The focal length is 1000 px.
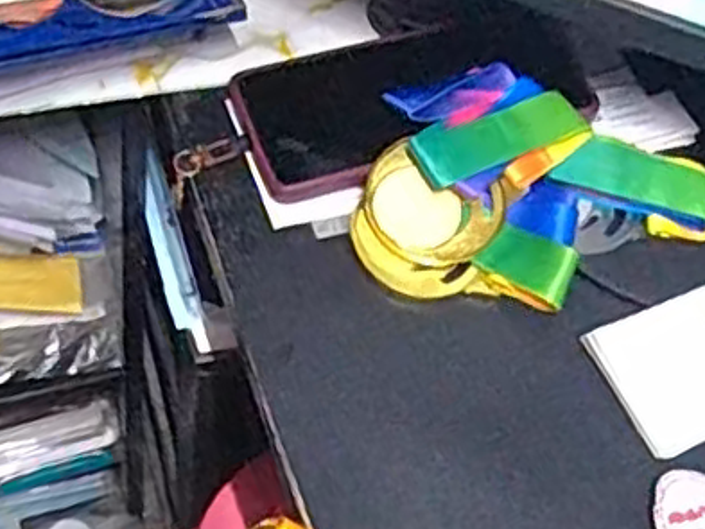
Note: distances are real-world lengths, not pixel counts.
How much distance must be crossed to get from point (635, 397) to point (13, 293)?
41.5cm

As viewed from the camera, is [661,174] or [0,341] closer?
[661,174]

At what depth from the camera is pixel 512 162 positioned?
459mm

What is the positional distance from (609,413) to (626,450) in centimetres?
1.7

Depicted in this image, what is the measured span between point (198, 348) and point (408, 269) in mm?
165

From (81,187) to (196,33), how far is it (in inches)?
7.62

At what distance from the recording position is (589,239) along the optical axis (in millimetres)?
465

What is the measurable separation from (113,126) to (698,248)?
367 millimetres

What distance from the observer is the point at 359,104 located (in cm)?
54.3

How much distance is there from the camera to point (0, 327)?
665 millimetres

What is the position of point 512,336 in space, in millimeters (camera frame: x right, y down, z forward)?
(69, 31, 439)

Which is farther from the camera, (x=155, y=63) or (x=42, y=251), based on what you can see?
(x=42, y=251)

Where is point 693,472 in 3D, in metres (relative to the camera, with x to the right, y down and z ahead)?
(0.138, 0.084, 0.415)

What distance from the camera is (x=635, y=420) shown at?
42.4 cm

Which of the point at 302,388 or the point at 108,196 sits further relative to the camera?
the point at 108,196

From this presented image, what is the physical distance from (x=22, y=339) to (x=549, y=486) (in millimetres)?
403

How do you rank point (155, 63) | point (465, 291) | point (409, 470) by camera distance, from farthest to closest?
point (155, 63)
point (465, 291)
point (409, 470)

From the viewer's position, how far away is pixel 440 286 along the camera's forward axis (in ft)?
1.468

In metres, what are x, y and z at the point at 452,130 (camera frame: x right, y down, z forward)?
(0.046, -0.062, 0.461)

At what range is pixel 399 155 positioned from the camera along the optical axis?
46.0cm

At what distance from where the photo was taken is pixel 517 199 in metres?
0.459

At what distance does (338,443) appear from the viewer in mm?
401

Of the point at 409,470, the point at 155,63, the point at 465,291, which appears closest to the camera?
the point at 409,470
